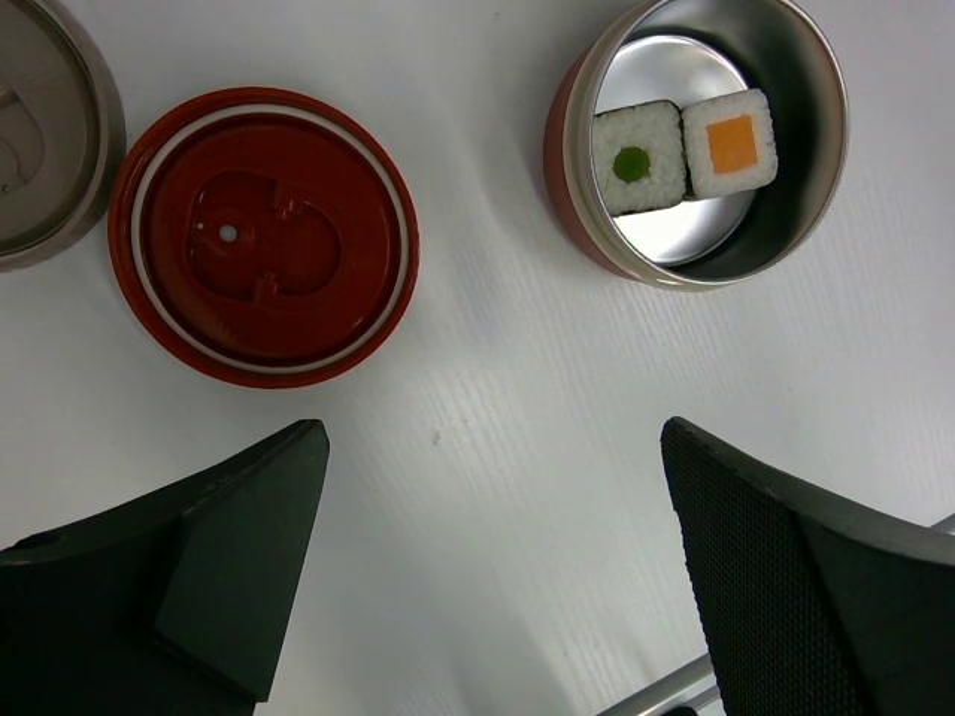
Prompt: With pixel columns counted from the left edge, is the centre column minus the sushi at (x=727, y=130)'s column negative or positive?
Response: negative

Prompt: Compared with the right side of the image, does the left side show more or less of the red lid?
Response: more

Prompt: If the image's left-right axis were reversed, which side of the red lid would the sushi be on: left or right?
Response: left

